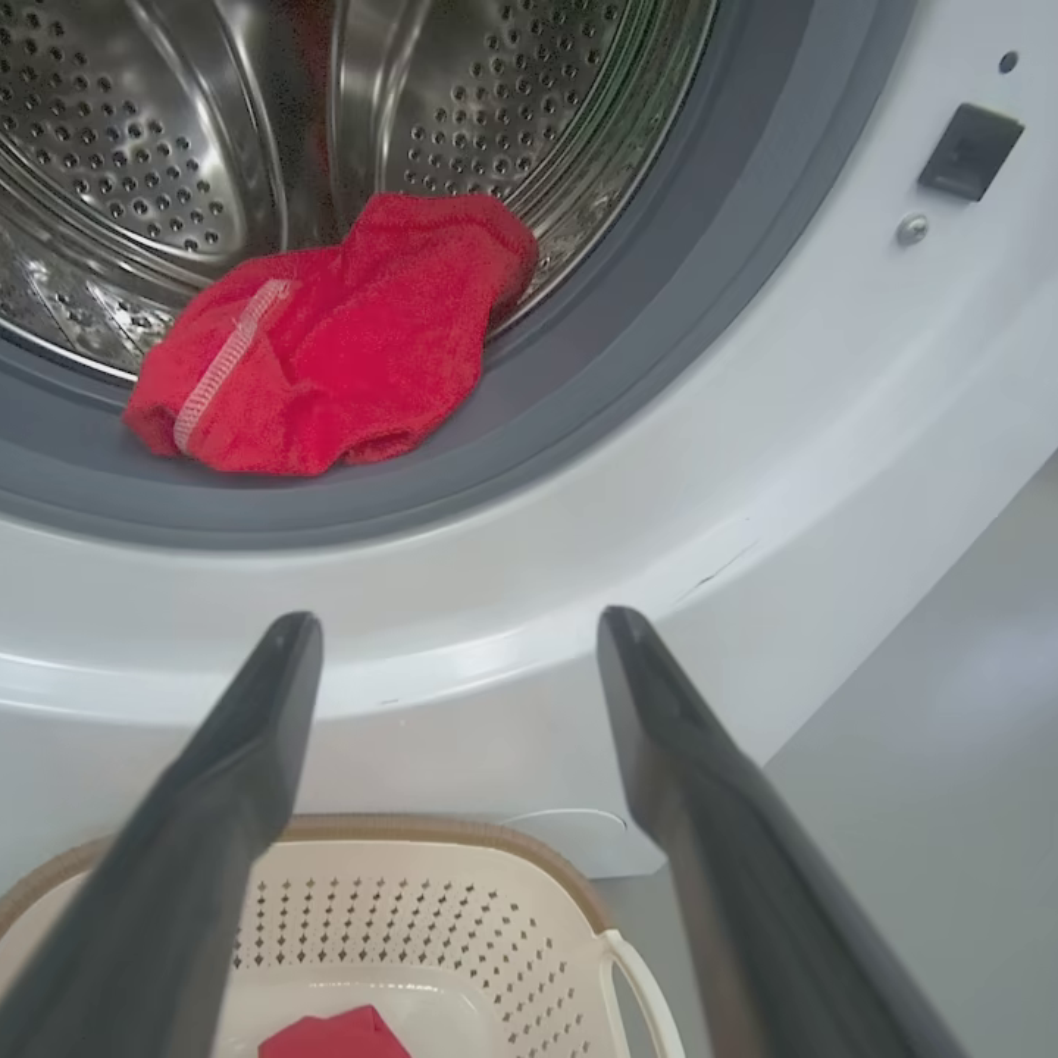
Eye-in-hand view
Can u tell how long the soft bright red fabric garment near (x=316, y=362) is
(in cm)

16.1 cm

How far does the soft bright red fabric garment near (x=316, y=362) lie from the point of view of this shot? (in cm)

25.8 cm

